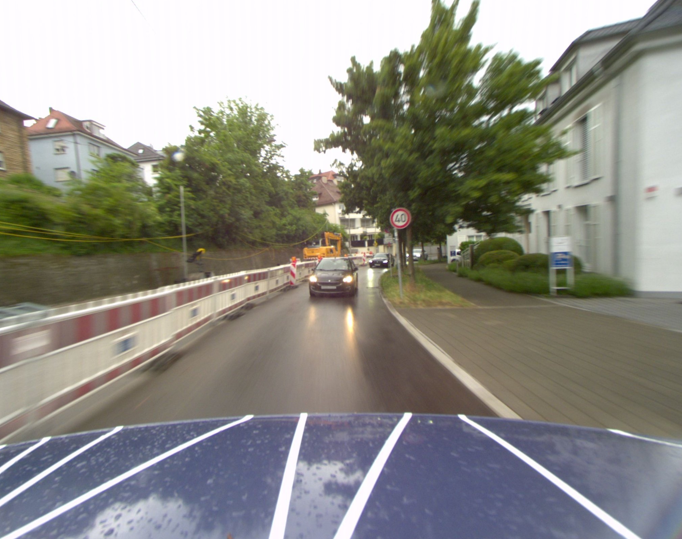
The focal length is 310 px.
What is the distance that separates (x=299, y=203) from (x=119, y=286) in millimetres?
33475

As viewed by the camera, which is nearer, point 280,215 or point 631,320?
point 631,320

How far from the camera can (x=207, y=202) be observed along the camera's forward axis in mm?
19025

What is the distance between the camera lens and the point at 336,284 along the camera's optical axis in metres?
11.7

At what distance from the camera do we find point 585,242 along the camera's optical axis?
12262mm

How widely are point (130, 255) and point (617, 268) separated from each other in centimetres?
1889

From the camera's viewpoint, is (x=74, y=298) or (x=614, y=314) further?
(x=74, y=298)

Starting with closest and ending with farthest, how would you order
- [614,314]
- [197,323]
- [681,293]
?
[197,323] → [614,314] → [681,293]

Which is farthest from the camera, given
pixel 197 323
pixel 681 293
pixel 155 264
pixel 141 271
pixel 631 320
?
pixel 155 264

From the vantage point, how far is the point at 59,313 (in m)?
10.1

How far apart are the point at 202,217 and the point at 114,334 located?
18473 millimetres

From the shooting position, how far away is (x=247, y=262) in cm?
2626

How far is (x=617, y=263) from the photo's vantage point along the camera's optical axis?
9.76 metres

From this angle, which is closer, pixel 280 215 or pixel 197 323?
pixel 197 323

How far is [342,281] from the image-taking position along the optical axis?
38.4 feet

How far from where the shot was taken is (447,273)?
2033 centimetres

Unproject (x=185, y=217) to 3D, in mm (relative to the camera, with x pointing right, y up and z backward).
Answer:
(-9609, 3168, -17660)

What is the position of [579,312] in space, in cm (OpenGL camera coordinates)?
(557, -100, -816)

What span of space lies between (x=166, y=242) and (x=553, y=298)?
1856 cm

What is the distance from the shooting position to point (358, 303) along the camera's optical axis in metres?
10.3

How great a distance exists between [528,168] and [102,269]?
15.9 metres

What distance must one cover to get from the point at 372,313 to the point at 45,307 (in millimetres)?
11334

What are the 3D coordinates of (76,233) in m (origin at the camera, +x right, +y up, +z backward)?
(-10.76, 1.47, -11.19)
